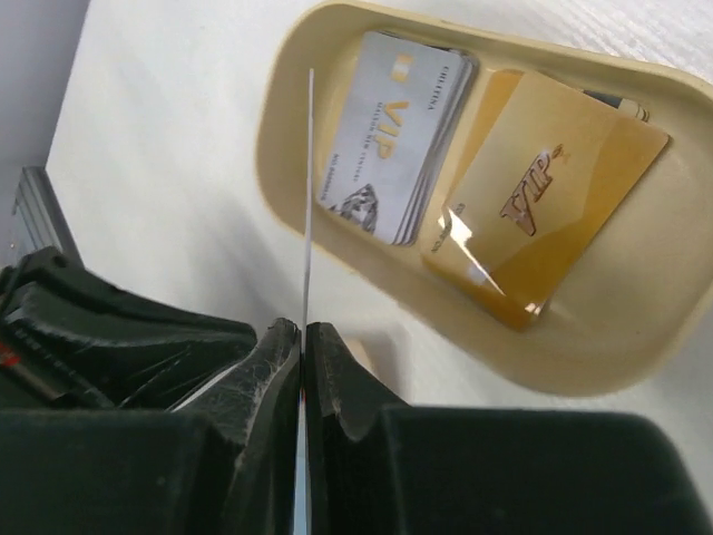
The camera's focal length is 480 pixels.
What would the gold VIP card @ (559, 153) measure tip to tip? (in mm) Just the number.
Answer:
83
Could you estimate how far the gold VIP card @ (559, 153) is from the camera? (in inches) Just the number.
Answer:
6.6
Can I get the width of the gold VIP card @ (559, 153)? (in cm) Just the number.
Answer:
5.8
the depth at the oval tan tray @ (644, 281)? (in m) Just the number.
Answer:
0.159
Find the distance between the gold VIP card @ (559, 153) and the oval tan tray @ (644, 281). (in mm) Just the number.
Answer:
52
